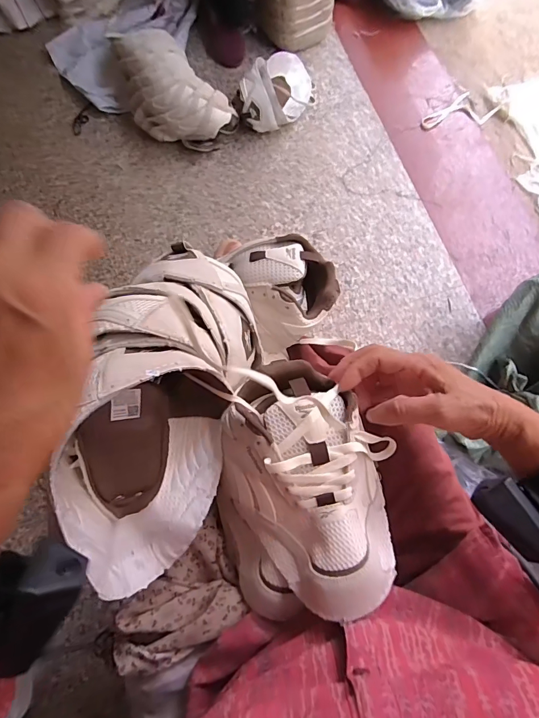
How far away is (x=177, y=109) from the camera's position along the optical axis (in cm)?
90.3

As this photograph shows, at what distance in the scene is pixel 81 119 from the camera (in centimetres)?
105.9

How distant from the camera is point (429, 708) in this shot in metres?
0.22

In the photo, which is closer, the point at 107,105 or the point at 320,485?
the point at 320,485

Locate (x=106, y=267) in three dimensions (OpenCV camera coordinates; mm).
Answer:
(-387, -216, 927)

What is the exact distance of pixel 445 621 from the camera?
0.33m

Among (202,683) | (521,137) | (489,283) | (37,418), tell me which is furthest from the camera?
(521,137)

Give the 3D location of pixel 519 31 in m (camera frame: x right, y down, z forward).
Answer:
(0.719, -0.941, 1.123)

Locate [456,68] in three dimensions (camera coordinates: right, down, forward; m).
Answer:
(0.510, -0.794, 1.068)

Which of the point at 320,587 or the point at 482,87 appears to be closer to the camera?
the point at 320,587

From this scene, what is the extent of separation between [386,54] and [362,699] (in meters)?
1.37

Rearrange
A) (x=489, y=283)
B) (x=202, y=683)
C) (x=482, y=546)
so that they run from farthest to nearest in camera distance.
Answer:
(x=489, y=283), (x=482, y=546), (x=202, y=683)

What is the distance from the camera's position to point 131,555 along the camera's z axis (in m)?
0.34

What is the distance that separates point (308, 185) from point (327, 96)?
0.936 ft

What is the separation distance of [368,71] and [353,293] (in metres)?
0.66

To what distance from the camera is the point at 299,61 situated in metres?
1.03

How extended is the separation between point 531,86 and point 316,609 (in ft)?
4.34

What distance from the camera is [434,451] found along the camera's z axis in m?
0.41

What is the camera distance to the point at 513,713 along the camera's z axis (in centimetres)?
21.1

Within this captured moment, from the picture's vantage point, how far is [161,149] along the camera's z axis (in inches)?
40.22

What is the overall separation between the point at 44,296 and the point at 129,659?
1.181 ft

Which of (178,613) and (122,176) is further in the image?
(122,176)

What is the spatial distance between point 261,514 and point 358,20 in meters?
1.34
